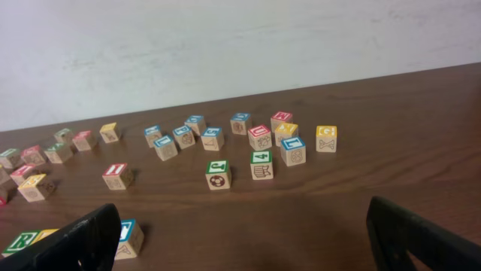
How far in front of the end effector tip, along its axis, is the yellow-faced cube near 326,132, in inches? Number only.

10.9

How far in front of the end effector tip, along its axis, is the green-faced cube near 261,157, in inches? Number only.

9.1

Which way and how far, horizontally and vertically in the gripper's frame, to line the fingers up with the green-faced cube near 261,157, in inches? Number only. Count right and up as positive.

(1.2, -4.1)

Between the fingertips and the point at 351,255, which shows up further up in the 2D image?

the fingertips

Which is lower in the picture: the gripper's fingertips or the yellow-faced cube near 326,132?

the gripper's fingertips

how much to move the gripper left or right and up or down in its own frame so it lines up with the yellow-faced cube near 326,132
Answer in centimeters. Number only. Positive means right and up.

(13.7, -8.4)

